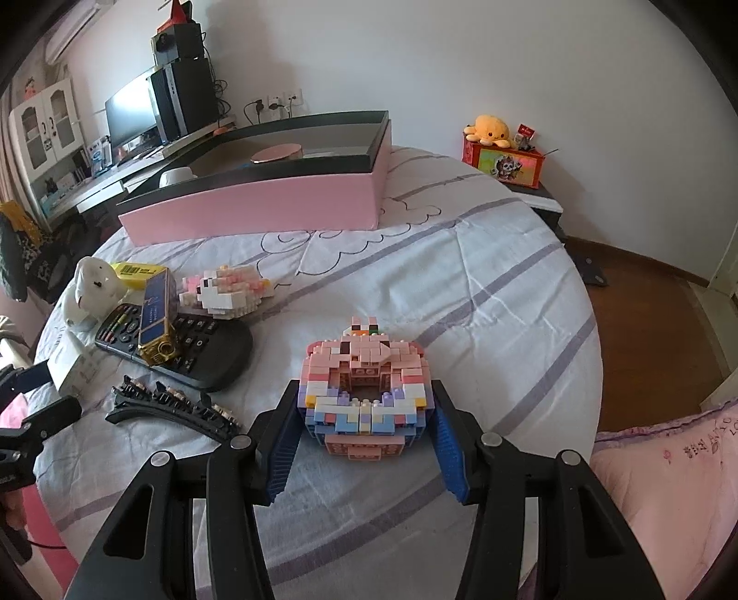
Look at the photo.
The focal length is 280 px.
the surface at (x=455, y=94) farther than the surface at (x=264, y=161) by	69.7 centimeters
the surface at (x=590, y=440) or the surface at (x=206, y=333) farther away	the surface at (x=206, y=333)
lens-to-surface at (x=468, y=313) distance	14.4 centimeters
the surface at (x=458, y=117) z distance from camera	96.5 centimeters
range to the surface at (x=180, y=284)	18.2 centimeters
